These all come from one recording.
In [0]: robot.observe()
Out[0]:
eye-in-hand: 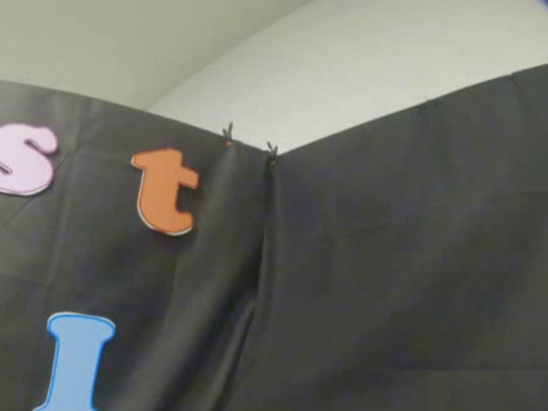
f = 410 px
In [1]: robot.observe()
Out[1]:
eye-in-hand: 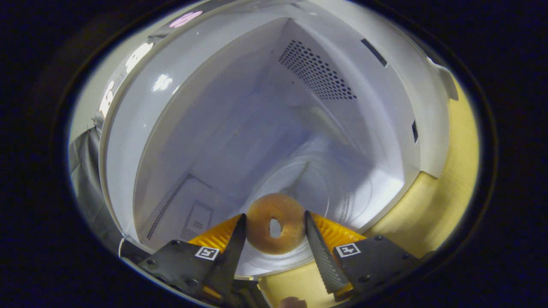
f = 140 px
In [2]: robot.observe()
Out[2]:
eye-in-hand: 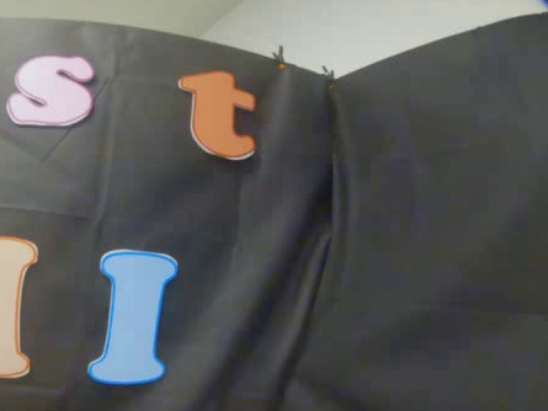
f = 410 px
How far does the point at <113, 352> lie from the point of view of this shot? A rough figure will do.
Roughly 74 centimeters.
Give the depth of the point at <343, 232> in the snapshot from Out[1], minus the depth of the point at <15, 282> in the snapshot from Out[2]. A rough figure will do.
-58 centimeters.
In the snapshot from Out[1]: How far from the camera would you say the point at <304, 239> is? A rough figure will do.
Roughly 12 centimeters.
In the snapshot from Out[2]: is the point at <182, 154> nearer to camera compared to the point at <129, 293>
No.
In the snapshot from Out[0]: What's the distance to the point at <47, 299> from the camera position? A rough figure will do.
Roughly 81 centimeters.
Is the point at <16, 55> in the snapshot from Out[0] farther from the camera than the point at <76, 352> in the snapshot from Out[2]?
Yes.
